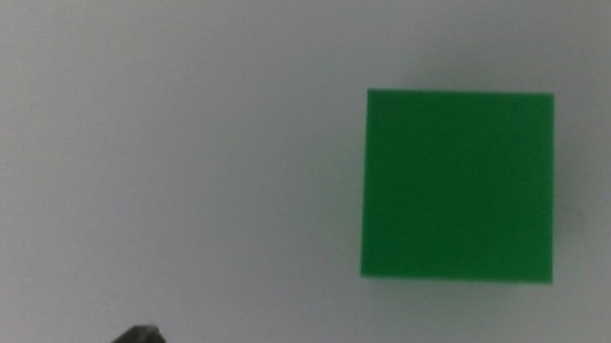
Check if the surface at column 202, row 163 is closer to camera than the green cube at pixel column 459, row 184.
no

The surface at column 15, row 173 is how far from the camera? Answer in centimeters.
25.3 cm

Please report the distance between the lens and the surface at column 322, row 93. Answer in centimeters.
24.5 cm

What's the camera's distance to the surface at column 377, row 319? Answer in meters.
0.236 m

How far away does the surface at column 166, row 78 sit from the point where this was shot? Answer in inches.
9.9 in

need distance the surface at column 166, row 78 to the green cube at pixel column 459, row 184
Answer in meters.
0.113 m

